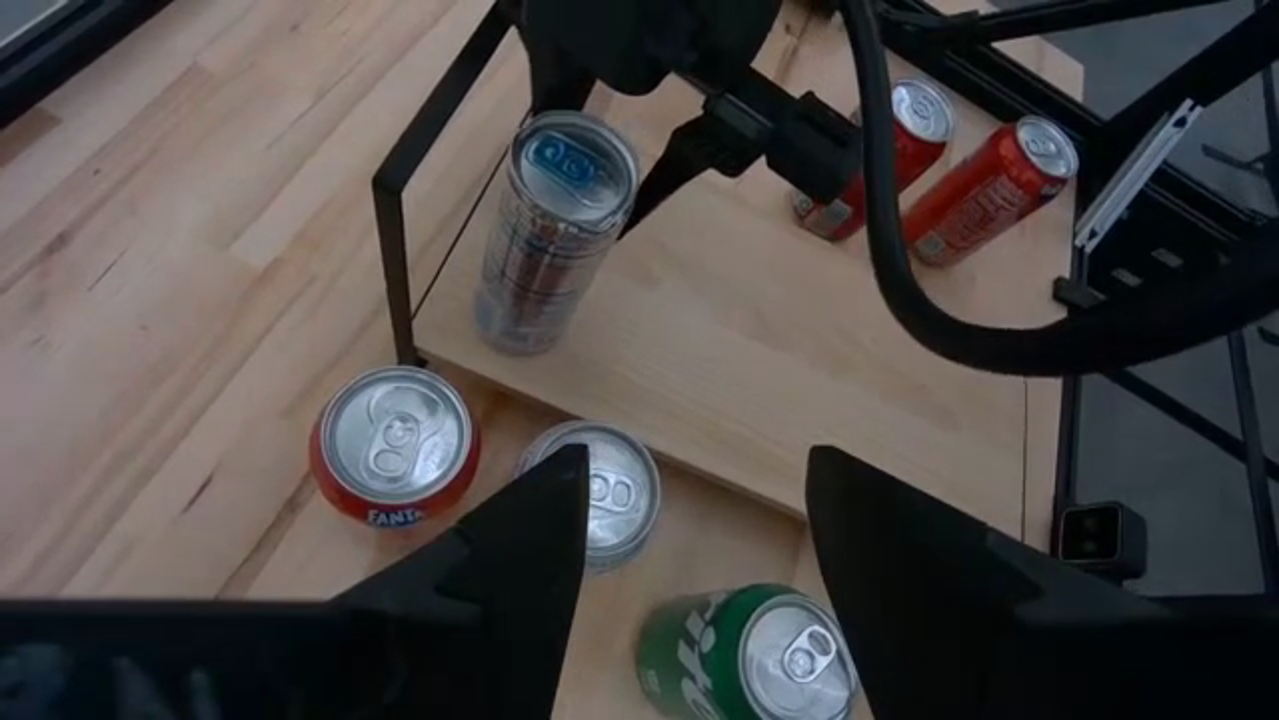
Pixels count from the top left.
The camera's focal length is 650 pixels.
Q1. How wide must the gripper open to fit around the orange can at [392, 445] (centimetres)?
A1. roughly 6.0 centimetres

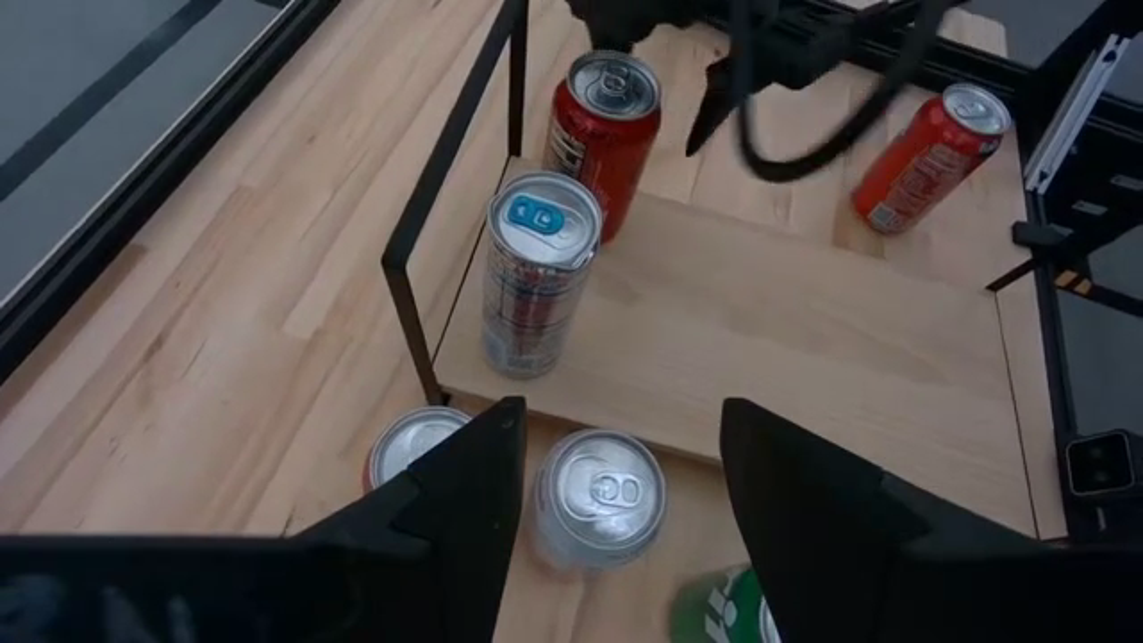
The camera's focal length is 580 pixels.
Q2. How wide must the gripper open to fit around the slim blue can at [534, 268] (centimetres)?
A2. roughly 4.7 centimetres

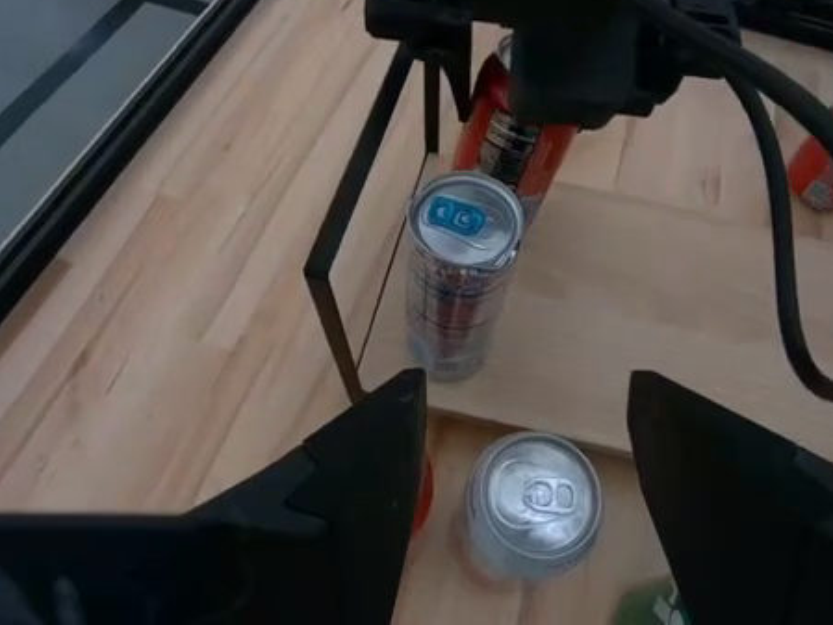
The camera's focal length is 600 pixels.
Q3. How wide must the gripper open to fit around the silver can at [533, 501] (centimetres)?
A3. roughly 6.1 centimetres

